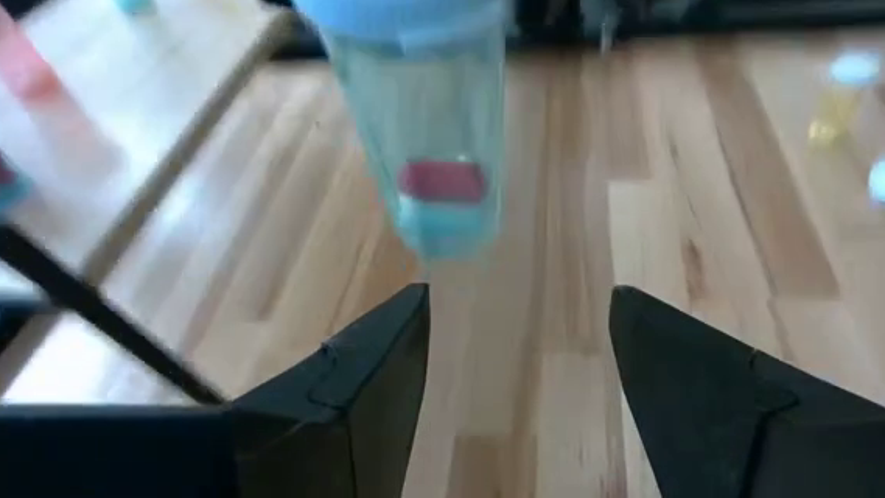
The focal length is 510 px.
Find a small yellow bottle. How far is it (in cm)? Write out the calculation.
Position in the image: (856, 67)
Endpoints: (827, 145), (861, 53)
Span in the image = √((861 - 827)² + (145 - 53)²) = 98 px
True span ≈ 6.7 cm
Distance from the camera = focal length × true span / span in the image = 510 × 6.7 / 98 = 34.9 cm
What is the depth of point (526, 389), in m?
0.279
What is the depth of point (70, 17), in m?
0.336
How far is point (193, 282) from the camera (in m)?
0.360
